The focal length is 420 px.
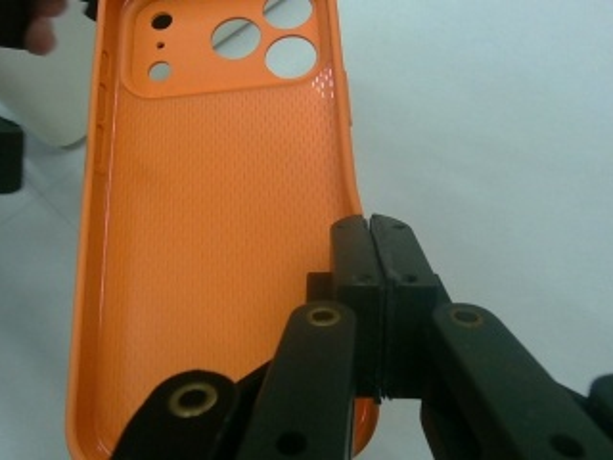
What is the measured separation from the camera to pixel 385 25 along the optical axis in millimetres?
339

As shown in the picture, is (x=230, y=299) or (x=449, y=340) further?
(x=230, y=299)

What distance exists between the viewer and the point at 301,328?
0.07 meters

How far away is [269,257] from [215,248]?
0.02 meters

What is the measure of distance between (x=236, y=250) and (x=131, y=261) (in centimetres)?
3.3

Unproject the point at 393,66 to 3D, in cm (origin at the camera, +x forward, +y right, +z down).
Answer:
(31.0, 6.6, -12.4)

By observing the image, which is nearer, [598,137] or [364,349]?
[364,349]

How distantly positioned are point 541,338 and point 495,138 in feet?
0.42

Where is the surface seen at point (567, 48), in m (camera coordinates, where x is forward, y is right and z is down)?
(0.289, 0.189, -0.131)

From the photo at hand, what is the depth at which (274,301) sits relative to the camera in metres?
0.12

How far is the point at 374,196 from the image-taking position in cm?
25.1

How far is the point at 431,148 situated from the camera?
26.2 cm

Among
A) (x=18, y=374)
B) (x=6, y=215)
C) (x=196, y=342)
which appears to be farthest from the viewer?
(x=6, y=215)

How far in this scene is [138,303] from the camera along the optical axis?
0.12 meters

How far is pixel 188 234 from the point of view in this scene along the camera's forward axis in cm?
12.9

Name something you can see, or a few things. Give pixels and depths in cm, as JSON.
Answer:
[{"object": "case", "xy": [211, 221], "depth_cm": 12.9}]

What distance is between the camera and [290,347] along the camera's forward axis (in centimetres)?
6.3

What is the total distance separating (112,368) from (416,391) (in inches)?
3.37
